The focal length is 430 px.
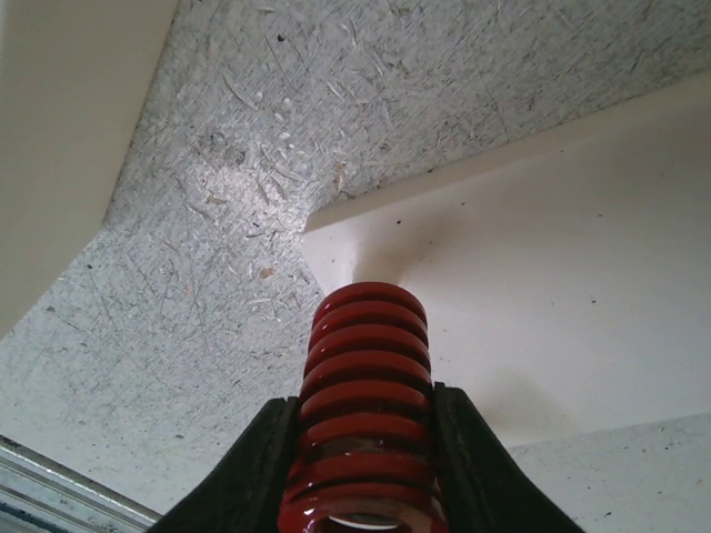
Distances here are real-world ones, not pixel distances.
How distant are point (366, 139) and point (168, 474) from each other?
21.9cm

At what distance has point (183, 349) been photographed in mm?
185

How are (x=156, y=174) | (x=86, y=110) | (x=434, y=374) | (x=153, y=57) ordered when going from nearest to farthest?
(x=86, y=110) < (x=153, y=57) < (x=156, y=174) < (x=434, y=374)

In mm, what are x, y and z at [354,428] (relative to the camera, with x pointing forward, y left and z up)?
(77, 0, -29)

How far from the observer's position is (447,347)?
0.509 feet

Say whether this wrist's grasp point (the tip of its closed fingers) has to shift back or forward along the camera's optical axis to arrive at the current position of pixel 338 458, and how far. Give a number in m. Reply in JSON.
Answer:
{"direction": "back", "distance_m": 0.022}

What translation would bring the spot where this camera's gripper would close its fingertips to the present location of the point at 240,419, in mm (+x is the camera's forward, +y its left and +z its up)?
(112, 55, -42)

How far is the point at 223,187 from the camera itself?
14.3cm

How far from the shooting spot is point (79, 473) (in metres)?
0.248

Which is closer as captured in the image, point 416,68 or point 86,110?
point 86,110

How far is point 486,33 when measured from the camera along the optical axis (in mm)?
113

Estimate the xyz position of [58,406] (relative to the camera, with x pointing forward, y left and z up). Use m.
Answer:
(0.215, 0.148, -0.072)

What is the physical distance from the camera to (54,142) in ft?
0.278

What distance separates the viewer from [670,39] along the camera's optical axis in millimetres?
110

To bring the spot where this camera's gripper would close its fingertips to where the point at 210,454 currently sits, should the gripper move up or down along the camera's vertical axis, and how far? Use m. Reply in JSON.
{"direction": "down", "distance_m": 0.067}

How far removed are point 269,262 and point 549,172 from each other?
0.317ft

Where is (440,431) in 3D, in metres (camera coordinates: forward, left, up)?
(0.075, -0.015, -0.029)

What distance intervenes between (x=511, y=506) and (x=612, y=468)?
0.195 m

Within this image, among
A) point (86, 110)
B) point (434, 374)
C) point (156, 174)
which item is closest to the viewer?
point (86, 110)

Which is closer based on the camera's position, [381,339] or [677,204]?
[381,339]

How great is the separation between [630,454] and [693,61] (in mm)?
169

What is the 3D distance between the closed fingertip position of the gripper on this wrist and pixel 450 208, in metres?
0.067

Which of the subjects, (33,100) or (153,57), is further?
(153,57)

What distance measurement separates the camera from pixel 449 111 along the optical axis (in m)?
0.124

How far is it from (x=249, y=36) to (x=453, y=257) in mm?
88

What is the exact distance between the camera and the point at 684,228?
127 mm

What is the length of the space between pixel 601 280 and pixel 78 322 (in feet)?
0.664
